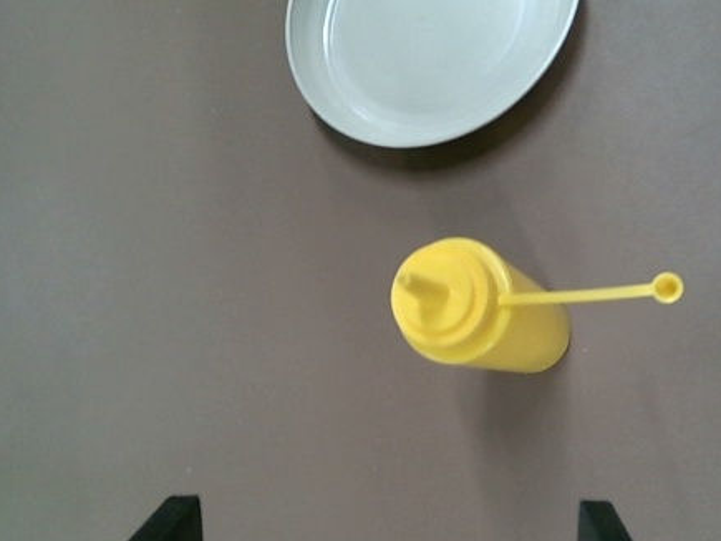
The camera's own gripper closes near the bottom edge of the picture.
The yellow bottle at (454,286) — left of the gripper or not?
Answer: no
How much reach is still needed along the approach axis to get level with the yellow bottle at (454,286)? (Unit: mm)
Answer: 72 millimeters
